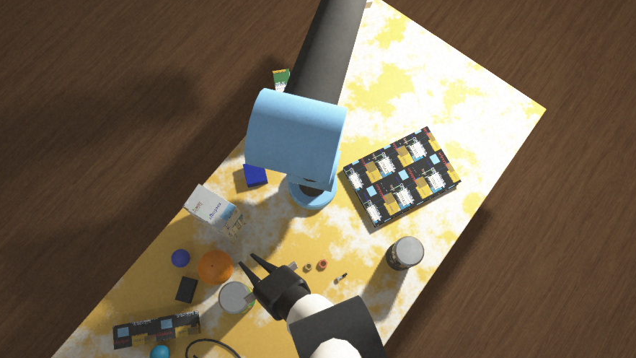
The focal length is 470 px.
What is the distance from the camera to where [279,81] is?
1035 millimetres

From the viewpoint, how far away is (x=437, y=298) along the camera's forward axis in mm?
1777

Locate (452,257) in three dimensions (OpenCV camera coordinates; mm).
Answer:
(526, 306, 1821)

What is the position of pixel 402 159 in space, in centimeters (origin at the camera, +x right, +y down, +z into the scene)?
(21.0, -4.8, 116.4)

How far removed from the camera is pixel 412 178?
45.32 inches

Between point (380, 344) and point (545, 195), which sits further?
point (545, 195)

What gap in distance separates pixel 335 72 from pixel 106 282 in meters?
1.53

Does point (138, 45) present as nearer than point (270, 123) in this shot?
No

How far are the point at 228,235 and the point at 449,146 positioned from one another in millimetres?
601

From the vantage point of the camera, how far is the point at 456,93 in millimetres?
1245

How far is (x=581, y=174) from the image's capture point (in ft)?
6.33

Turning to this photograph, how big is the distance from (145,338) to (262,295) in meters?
0.49

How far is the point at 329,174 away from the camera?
51.3 cm

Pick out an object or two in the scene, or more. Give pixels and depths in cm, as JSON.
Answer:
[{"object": "book", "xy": [401, 176], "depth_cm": 115.2}, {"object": "box", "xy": [215, 212], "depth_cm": 96.5}, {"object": "block", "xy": [254, 175], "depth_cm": 114.0}, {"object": "ball", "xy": [180, 258], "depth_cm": 106.8}]

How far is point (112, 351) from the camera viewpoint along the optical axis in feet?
3.44

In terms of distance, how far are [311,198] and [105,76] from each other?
1340 mm

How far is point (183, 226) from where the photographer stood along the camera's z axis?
1.13m

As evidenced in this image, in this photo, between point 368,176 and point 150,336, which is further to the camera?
point 368,176
